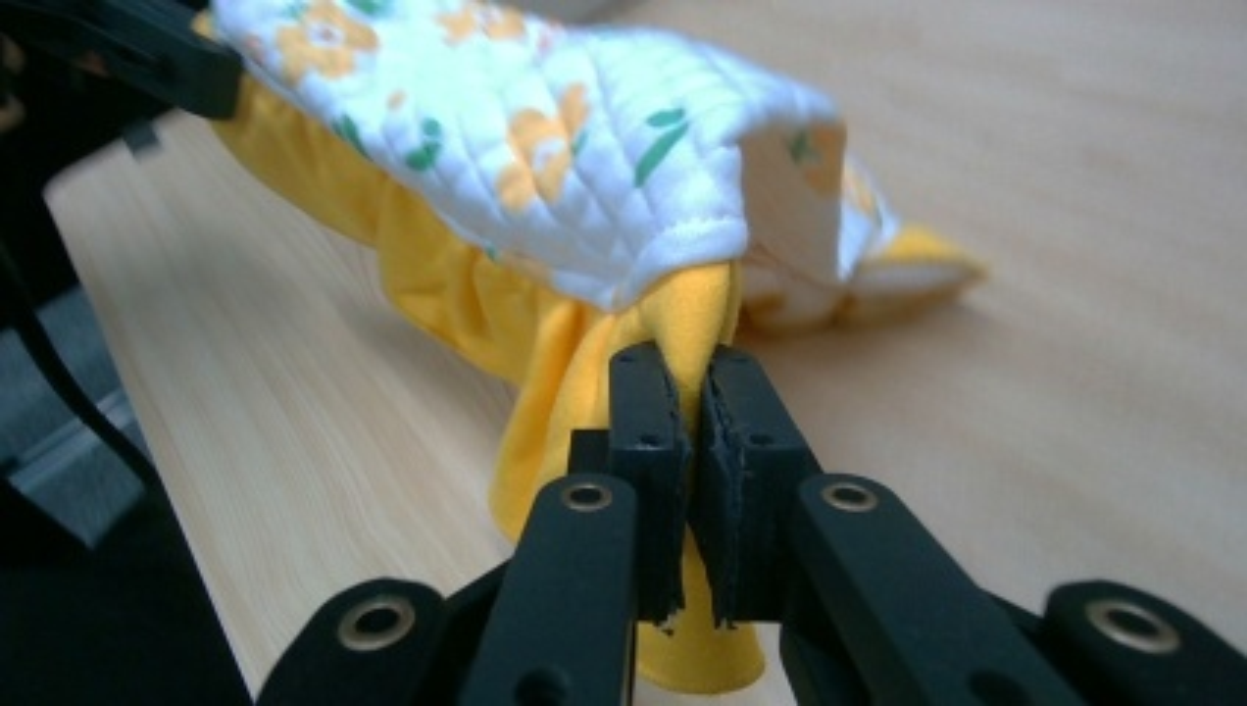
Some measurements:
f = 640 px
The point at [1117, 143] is 0 cm above the table.
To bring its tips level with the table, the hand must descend 10 cm.
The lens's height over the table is 19 cm.
